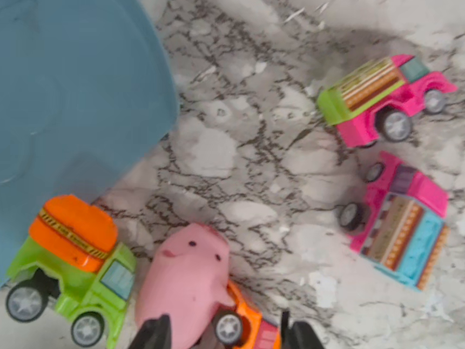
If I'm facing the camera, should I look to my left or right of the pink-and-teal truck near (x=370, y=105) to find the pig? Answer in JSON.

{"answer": "right"}

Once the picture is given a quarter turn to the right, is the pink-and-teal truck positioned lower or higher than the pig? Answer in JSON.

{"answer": "lower"}

